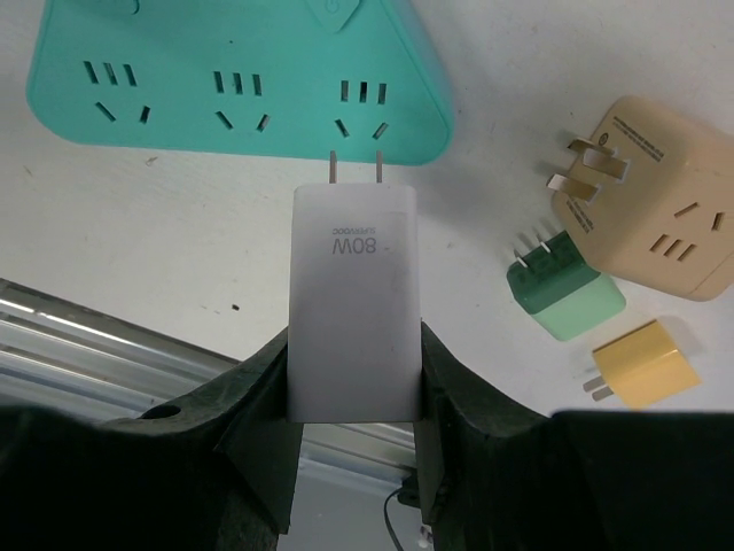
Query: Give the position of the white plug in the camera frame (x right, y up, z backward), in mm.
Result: (-4, -20, -101)
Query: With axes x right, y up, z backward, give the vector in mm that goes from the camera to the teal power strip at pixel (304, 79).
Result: (-23, 63, -147)
